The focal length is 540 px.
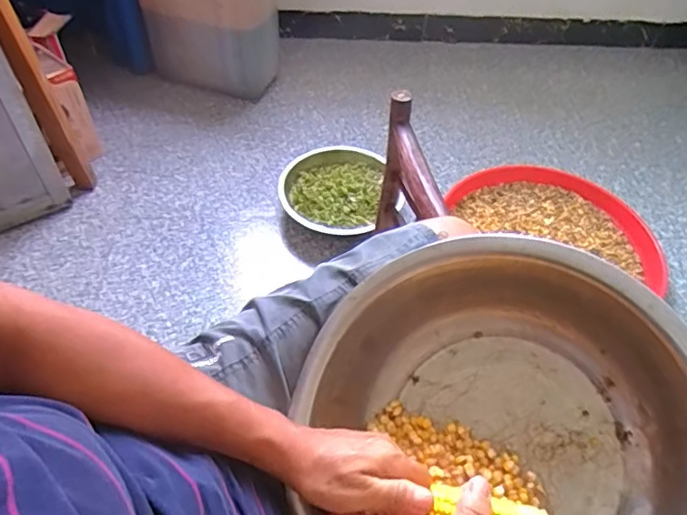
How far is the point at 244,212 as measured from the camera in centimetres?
122.1

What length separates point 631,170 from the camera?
1411 mm

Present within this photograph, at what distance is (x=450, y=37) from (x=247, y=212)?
995mm

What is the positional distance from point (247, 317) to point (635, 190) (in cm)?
120.4

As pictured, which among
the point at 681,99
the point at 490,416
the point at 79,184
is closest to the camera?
the point at 490,416

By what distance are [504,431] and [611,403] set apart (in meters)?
0.102

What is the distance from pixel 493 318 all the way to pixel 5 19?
3.250 ft

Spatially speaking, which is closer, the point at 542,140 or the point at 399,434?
the point at 399,434

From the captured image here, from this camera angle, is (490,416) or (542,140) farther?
(542,140)

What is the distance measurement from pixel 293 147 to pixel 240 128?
0.147m

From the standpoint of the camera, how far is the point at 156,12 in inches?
51.87

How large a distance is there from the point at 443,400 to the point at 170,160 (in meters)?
0.977

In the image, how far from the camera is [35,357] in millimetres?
353

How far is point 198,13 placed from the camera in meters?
1.302

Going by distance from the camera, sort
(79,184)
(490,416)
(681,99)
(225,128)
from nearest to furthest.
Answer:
(490,416)
(79,184)
(225,128)
(681,99)

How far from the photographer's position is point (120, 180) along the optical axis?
124.0cm

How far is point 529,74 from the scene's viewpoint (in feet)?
5.577

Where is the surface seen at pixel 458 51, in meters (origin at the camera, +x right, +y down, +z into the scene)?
(0.372, -0.669, 1.724)

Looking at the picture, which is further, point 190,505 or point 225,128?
point 225,128

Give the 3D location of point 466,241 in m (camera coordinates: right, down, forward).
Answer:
(0.113, -0.015, 0.495)

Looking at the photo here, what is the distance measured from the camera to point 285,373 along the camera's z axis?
1.621 feet

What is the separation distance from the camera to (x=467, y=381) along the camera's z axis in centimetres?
55.2

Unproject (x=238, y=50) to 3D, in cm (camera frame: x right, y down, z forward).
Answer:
(-26.7, -53.0, 137.2)
